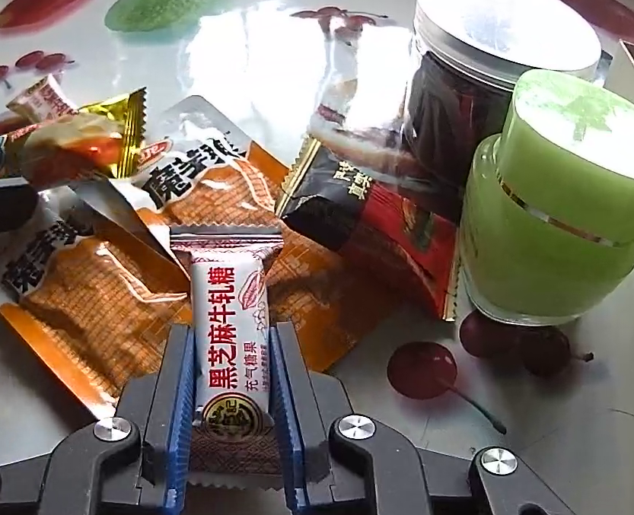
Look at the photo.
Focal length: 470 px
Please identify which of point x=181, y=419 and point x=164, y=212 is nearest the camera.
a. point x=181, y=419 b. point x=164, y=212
a
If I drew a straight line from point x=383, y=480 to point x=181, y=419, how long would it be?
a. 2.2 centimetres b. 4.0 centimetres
b
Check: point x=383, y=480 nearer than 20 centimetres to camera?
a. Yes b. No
a
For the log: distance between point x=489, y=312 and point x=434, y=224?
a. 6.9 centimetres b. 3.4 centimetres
b
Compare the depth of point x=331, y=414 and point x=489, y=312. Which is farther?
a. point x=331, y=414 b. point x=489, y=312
b
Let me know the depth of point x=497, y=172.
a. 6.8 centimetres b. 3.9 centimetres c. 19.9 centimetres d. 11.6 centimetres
d
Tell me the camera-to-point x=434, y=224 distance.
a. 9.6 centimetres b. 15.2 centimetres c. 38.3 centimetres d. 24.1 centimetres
b
